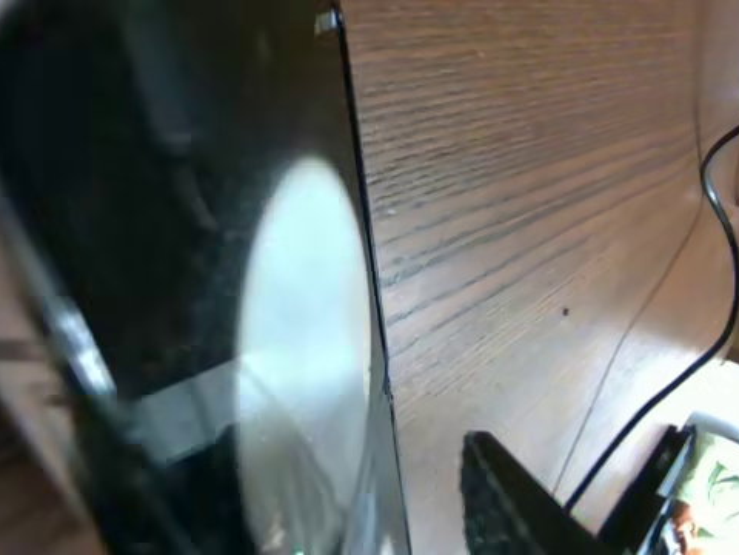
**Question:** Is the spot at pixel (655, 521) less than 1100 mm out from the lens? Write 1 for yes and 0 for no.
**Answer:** 1

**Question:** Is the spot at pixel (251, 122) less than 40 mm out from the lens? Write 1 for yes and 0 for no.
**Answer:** 0

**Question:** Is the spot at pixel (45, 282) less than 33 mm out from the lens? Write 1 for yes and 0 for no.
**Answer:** 0

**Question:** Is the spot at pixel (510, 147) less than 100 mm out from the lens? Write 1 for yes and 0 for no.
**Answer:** 0

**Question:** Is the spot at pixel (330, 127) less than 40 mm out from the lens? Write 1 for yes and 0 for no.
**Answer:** 0

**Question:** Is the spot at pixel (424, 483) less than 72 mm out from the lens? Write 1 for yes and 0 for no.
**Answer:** 0

